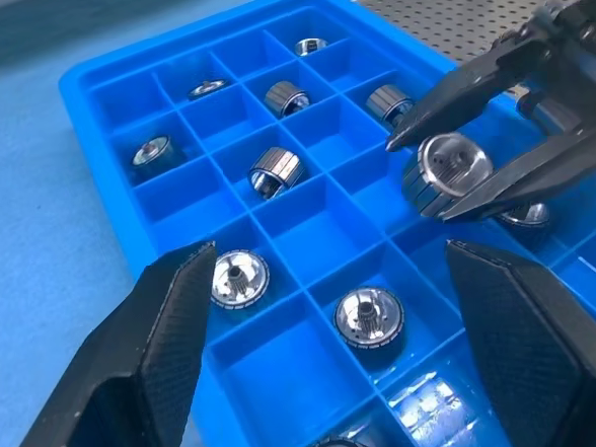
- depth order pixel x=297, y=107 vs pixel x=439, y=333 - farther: Pixel x=297, y=107.
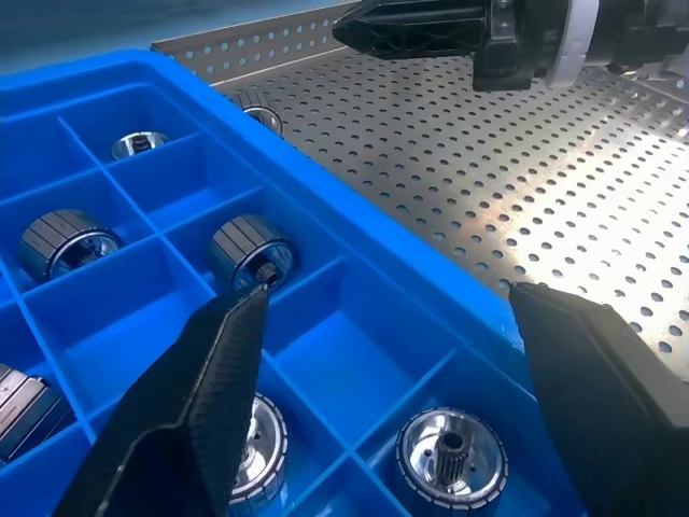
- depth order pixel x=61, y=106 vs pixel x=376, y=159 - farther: Pixel x=376, y=159.
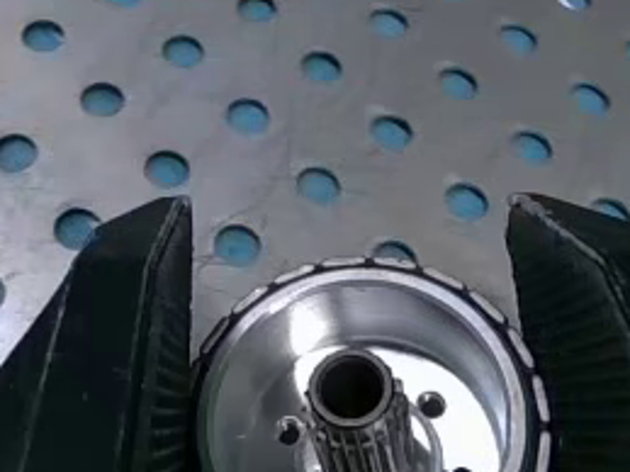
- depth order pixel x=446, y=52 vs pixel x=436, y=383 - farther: Pixel x=446, y=52.
